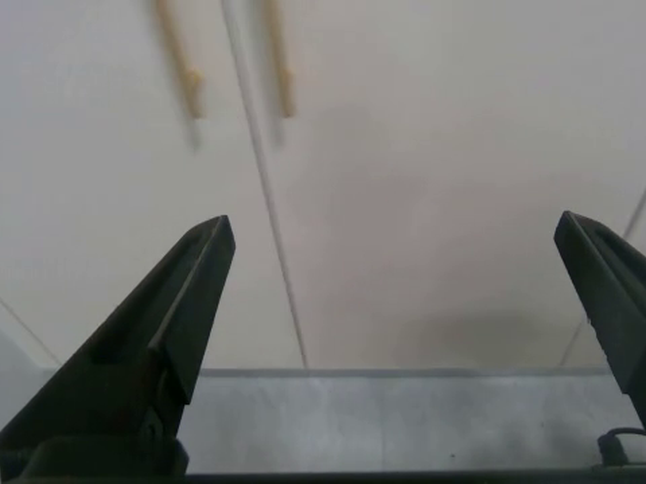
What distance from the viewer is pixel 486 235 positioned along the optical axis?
472mm

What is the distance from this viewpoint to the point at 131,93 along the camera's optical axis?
1.256ft

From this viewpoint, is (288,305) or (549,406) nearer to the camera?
(288,305)

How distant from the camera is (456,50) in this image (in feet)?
1.095

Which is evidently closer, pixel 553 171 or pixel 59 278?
pixel 553 171

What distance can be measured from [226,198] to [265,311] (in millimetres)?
197

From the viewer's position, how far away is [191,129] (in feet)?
1.325

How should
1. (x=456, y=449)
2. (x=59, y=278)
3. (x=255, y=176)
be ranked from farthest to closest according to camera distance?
1. (x=456, y=449)
2. (x=59, y=278)
3. (x=255, y=176)

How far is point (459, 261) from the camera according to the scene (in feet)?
1.656

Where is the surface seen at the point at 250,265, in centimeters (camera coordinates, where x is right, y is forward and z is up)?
(-8.6, 53.2, -2.8)

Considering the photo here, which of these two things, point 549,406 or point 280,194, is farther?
point 549,406

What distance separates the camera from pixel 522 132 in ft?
1.243

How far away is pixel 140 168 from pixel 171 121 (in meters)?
0.068

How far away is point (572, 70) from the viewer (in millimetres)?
336

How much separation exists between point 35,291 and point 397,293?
0.468 m

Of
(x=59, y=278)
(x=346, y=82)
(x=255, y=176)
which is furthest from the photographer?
(x=59, y=278)

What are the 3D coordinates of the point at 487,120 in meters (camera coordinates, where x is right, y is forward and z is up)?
(0.144, 0.374, 0.108)

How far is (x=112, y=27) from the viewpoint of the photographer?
345 millimetres

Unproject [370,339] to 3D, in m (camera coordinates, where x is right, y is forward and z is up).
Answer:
(0.069, 0.634, -0.143)

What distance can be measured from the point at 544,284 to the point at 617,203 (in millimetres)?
138

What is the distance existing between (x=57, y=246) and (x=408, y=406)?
59.1cm

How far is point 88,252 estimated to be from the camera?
0.534m

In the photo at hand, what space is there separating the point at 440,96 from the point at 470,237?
0.176 meters
